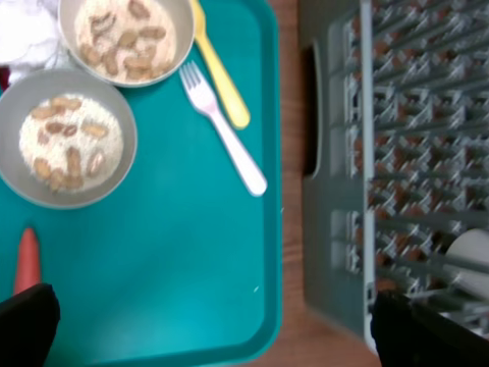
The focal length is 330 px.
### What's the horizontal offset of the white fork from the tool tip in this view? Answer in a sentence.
Relative to the jaws, the side-to-side position of the white fork is 0.017 m to the left.

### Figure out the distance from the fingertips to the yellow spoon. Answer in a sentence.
The separation between the fingertips and the yellow spoon measures 0.290 m.

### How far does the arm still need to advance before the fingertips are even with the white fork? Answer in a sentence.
Counting only the direction the gripper points, the white fork is ahead of the jaw tips by 0.288 m.

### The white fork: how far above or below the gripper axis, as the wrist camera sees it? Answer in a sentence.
On the wrist cam picture, the white fork is away from where the fingers aim, vertically, by 0.005 m up.

